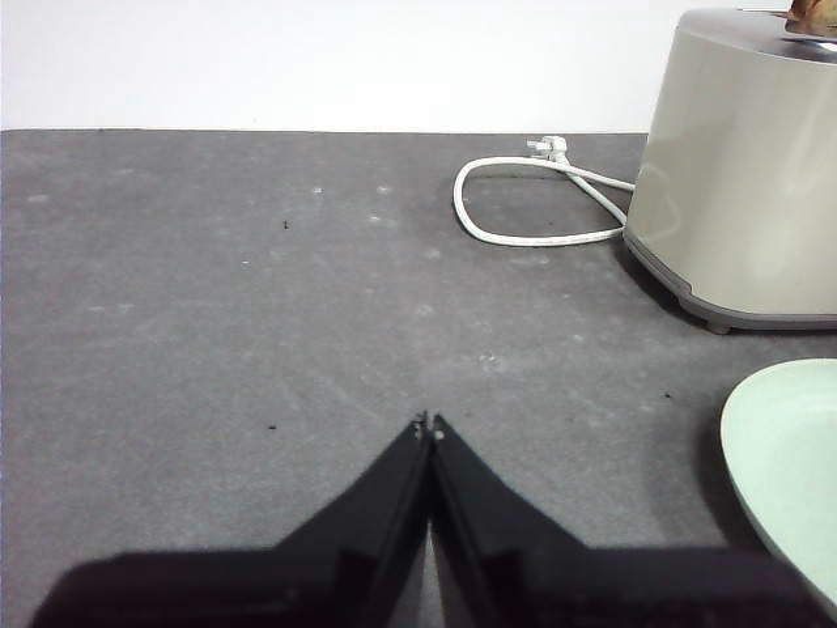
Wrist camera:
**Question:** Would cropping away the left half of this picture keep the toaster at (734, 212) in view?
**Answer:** Yes.

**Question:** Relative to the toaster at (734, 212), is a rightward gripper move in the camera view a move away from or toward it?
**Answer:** Toward.

